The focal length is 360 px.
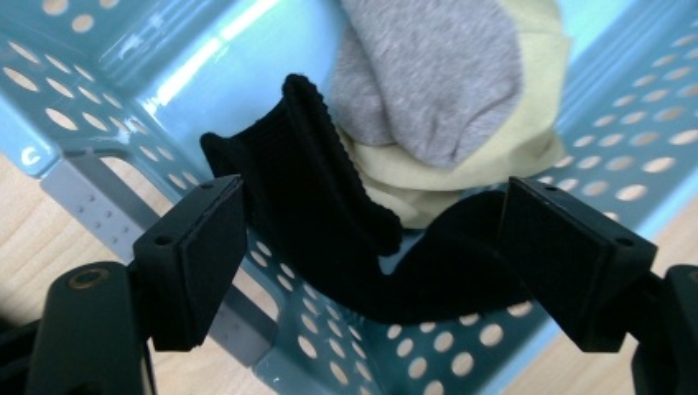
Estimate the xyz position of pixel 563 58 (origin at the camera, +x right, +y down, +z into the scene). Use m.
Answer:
(0.109, -0.071, 0.180)

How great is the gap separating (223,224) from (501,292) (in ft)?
0.33

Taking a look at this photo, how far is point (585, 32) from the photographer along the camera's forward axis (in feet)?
0.66

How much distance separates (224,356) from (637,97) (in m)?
0.25

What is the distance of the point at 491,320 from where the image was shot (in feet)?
0.45

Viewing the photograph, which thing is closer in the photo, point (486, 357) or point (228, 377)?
point (486, 357)

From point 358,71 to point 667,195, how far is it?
0.13 metres

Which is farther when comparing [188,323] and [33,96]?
[33,96]

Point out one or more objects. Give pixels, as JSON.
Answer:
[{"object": "black sock", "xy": [330, 223]}]

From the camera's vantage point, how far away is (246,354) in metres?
0.11

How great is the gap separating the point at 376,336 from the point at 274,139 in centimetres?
11.0

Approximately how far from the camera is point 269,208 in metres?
0.14

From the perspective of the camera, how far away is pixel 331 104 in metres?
0.18

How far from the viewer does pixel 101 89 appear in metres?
0.15

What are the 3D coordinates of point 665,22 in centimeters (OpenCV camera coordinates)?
(18.2, -10.1, 20.4)

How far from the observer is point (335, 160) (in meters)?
0.14

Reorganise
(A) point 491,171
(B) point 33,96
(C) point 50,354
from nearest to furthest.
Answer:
1. (C) point 50,354
2. (B) point 33,96
3. (A) point 491,171

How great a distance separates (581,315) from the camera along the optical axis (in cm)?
7.4
